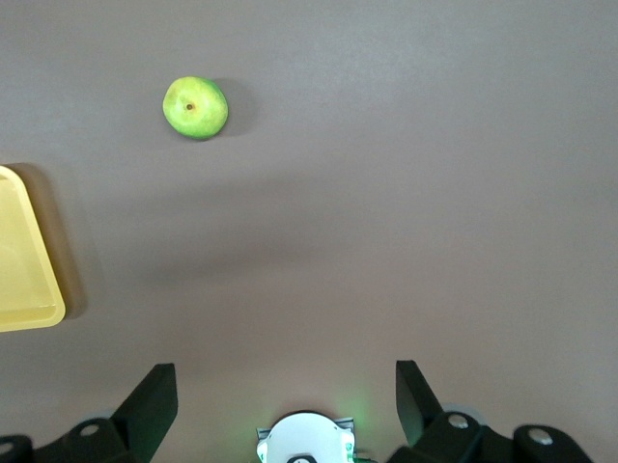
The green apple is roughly 8.1 cm across.
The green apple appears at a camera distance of 47.6 cm.
